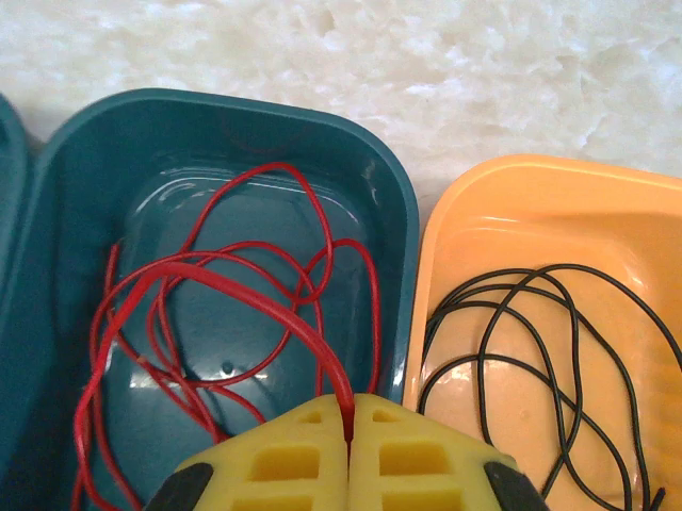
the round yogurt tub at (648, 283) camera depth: Not in frame
farther from camera (the orange tub at (480, 181) vs the spot at (540, 297)): The spot at (540, 297)
teal tub (x, y): (396, 213)
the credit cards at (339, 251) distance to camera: No credit cards in view
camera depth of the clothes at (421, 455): Can't see any clothes
